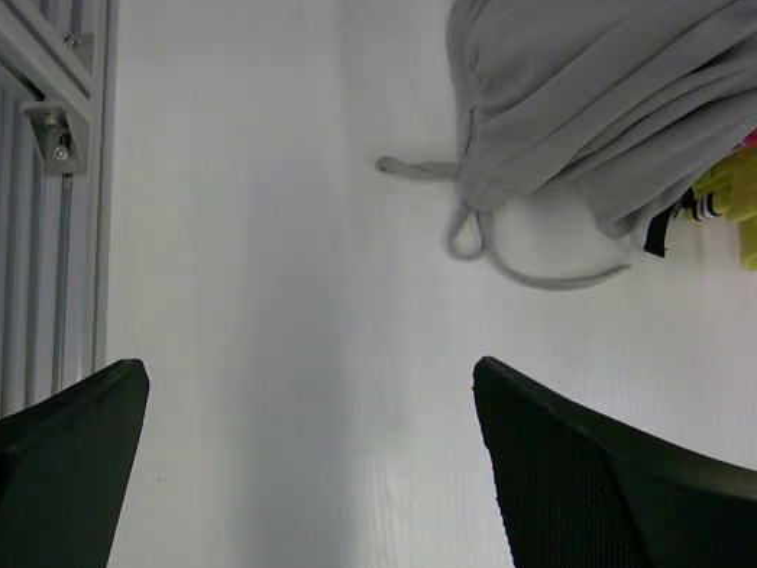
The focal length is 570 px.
the grey garment at x=598, y=81 from gripper fingertips (centimetres) = 21.2
